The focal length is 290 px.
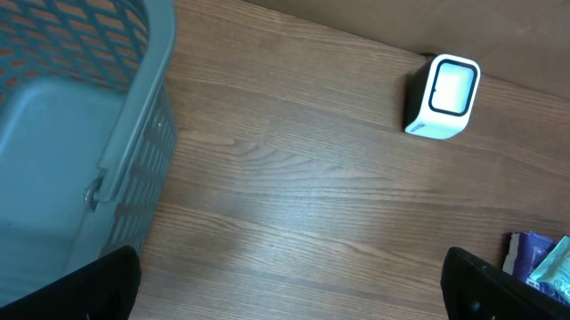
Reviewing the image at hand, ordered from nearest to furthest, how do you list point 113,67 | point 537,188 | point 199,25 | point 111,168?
point 111,168 < point 113,67 < point 199,25 < point 537,188

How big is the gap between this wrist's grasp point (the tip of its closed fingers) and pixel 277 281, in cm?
38.0

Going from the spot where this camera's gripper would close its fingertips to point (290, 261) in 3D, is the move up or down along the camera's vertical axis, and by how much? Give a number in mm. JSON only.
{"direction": "down", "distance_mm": 124}

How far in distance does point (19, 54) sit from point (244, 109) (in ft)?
0.963

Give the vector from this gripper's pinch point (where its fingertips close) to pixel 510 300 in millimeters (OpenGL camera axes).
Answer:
(50, 3, 33)

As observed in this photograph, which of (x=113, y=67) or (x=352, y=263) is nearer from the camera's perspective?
(x=113, y=67)

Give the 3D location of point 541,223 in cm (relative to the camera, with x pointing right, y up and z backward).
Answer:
(47.7, -11.7, -53.5)

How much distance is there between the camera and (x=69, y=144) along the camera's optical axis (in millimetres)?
421

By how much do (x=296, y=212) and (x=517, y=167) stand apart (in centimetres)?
43.9

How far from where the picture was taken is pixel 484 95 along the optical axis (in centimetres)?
56.4

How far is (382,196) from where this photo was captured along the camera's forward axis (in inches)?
19.49

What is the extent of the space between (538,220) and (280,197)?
0.489 m

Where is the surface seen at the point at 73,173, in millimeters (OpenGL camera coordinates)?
(-310, -18, -416)

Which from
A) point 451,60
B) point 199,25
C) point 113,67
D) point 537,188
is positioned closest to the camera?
point 113,67

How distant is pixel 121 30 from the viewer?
267 mm

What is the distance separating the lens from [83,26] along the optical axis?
29.5 cm

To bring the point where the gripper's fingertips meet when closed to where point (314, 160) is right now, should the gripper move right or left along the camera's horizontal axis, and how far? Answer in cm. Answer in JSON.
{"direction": "right", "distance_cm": 4.8}

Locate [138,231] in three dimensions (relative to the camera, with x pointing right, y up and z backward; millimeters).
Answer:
(-179, -85, -347)

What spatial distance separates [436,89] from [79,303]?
51.2 centimetres

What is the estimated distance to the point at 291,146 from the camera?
1.590 feet

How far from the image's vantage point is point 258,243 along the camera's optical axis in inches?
17.68

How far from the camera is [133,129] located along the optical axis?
182mm

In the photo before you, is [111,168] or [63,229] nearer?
[111,168]

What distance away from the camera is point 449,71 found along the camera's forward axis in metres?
0.460

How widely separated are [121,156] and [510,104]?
26.93 inches

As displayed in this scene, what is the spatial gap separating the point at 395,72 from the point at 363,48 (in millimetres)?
75

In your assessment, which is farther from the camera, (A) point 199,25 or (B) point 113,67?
(A) point 199,25
